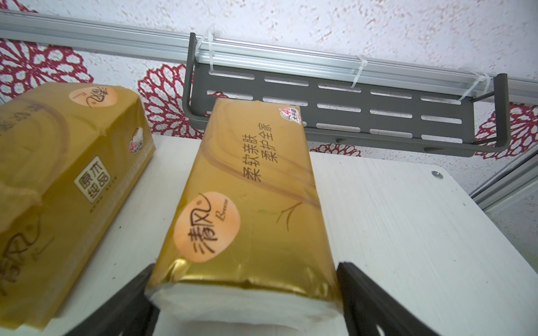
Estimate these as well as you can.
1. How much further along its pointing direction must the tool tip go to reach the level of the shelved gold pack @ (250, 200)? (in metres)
0.01
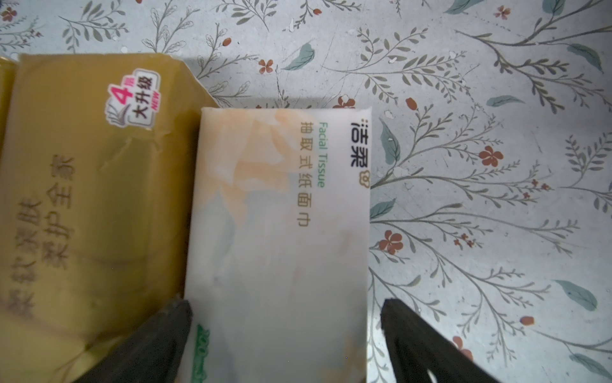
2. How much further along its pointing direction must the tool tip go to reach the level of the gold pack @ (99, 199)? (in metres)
0.01
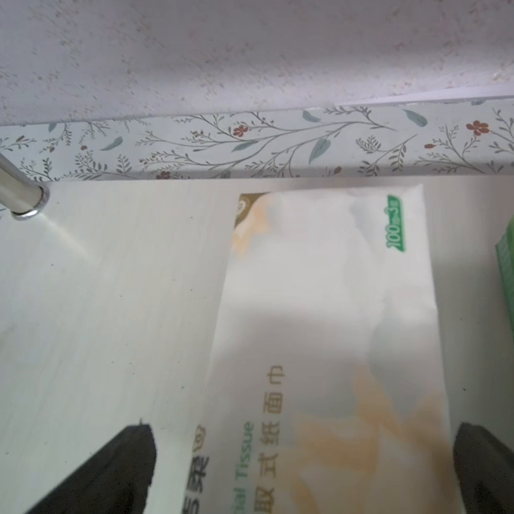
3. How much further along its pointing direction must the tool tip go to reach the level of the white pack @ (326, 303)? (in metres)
0.04
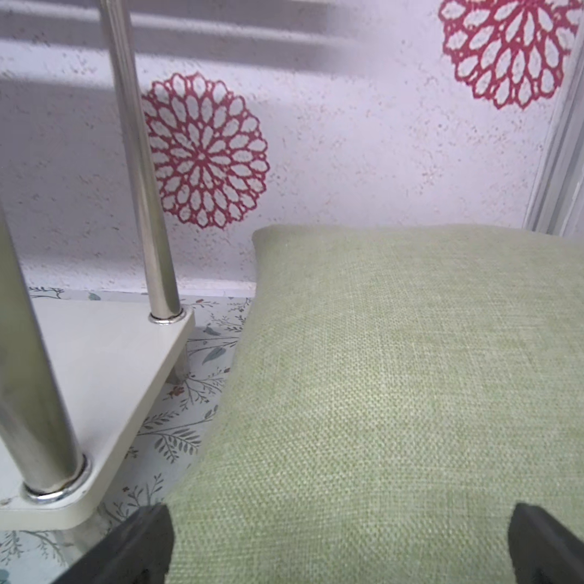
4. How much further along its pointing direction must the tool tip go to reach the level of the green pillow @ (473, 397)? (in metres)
0.08
